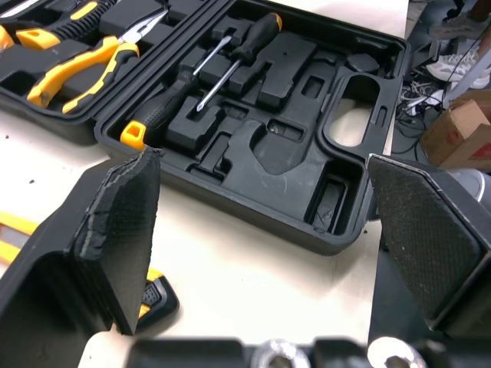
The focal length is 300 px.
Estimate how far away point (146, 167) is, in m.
0.083
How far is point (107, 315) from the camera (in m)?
0.065
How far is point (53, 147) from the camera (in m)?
0.238
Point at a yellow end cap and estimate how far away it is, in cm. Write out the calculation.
Location: (36, 38)
Edge pixels: (18, 39), (57, 39)
Size in the image = 57 - 18 = 39 px
Real size ≈ 3.4 cm
Distance = focal length · real size / size in the image = 300 · 3.4 / 39 = 26.2 cm
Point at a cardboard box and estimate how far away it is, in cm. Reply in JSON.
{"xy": [456, 142], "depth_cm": 101.9}
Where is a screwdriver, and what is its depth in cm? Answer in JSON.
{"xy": [265, 30], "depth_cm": 29.3}
